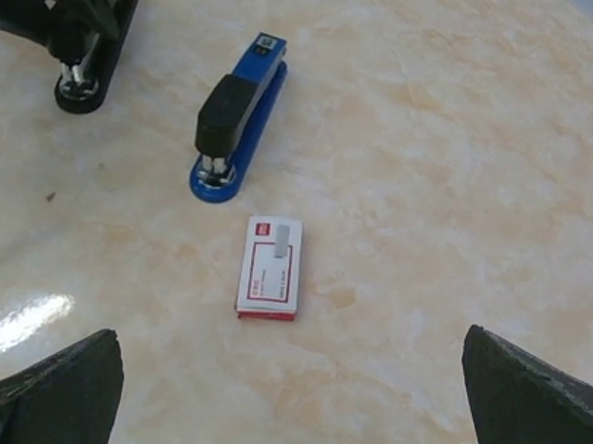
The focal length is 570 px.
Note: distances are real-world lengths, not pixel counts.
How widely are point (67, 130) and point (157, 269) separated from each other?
138 mm

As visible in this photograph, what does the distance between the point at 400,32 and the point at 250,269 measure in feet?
0.973

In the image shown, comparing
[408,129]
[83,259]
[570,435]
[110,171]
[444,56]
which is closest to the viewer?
[570,435]

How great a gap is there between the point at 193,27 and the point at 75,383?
1.483ft

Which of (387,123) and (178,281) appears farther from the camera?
(387,123)

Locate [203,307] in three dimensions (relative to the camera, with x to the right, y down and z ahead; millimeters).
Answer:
(-61, 56, 375)

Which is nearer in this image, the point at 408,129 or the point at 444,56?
the point at 408,129

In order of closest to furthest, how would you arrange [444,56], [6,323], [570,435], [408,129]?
1. [570,435]
2. [6,323]
3. [408,129]
4. [444,56]

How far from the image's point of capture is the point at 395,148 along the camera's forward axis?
47.0 cm

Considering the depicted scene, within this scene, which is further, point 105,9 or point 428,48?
point 428,48

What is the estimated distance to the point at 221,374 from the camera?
352 mm

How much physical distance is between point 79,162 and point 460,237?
288 mm

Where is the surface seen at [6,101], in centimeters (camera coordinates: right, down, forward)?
(-22.2, -9.2, 44.8)

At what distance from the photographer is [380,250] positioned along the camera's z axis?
0.416 meters

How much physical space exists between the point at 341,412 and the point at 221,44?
0.329 m

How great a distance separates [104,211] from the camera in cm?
40.6

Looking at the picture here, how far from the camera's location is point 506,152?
483 millimetres

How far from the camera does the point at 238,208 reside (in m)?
0.421

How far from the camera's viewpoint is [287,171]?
0.444 metres

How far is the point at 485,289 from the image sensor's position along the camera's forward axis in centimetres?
40.8

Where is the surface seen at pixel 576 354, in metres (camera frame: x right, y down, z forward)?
(0.196, 0.092, 0.389)

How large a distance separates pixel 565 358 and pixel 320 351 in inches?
6.80

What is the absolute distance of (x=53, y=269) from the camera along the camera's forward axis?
0.377 meters
